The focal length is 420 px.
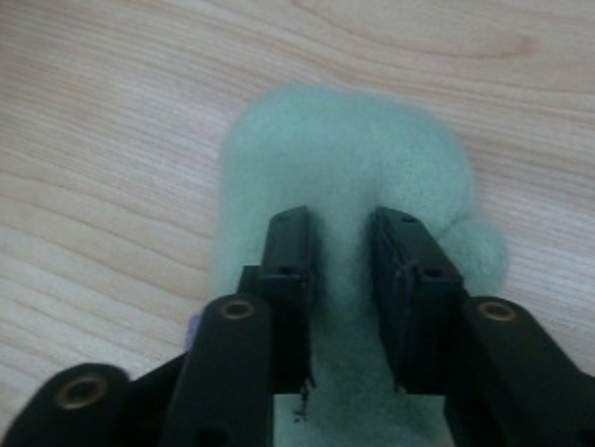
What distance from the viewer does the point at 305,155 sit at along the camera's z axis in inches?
4.19

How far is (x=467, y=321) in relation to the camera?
6.8cm

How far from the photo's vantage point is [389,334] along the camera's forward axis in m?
0.084

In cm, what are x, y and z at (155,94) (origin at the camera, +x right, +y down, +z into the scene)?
(-4.9, -4.4, 14.6)

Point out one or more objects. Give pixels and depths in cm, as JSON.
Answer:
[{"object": "green mitten", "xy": [346, 168], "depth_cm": 10.3}]

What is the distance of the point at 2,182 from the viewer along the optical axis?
0.460 feet

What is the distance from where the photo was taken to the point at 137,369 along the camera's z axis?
0.116m

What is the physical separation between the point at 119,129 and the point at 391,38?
0.098m

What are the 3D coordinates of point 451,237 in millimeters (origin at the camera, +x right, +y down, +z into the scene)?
(37, 3, 100)

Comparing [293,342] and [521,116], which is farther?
[521,116]

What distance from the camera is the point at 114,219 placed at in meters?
0.132

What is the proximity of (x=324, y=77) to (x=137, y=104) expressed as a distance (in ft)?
0.212

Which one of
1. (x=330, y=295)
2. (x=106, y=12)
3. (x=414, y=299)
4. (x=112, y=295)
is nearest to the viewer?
(x=414, y=299)

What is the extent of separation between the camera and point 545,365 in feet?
0.189

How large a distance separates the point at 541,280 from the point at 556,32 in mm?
86

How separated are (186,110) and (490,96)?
10.0cm

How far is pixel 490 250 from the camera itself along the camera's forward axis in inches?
3.97

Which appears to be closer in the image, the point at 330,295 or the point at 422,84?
the point at 330,295
